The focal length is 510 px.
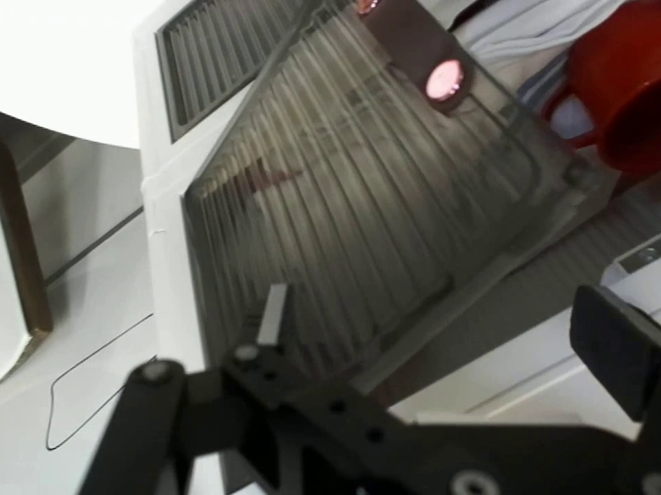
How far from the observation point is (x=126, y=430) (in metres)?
0.092

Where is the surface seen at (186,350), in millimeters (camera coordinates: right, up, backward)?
(-83, -60, -294)

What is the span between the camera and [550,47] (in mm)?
333

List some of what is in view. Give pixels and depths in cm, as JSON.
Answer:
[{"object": "red mug", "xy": [657, 89], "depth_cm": 33.3}]

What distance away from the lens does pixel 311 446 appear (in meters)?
0.093

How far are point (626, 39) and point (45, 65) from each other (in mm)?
583

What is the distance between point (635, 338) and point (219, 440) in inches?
4.13

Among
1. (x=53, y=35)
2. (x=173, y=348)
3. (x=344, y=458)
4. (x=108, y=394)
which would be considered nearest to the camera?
(x=344, y=458)

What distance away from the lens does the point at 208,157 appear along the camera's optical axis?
35.8 cm

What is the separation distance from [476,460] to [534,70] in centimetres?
34.5

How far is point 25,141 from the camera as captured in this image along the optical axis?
1.237m

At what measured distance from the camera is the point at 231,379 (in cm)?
11.1

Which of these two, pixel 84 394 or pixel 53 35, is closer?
pixel 53 35

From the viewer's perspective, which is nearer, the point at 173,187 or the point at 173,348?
the point at 173,348

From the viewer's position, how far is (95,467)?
0.277 ft

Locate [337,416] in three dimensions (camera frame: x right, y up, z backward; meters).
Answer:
(0.001, -0.030, -0.090)

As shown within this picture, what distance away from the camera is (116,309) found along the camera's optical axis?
2.930ft

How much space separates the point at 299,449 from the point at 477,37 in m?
0.316
